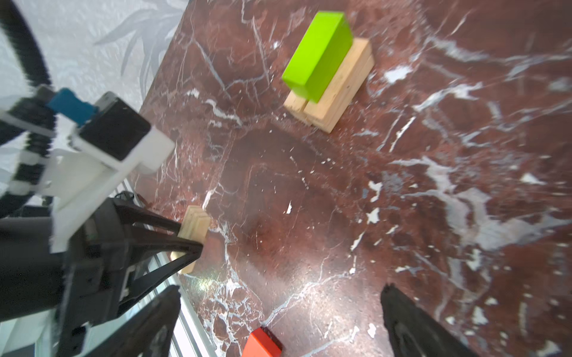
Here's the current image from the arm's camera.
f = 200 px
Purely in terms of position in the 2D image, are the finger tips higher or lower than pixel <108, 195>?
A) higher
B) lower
B
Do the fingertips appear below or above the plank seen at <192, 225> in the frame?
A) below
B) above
A
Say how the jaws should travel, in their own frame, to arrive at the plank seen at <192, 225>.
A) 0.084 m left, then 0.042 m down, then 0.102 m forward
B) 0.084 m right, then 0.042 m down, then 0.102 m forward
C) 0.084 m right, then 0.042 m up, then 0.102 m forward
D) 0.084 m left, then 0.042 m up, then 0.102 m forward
A
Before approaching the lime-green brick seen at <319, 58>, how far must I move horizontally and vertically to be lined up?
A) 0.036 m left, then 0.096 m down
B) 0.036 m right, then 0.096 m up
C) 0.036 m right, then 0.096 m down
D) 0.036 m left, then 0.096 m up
B
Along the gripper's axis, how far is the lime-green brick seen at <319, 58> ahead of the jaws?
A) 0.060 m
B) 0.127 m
B
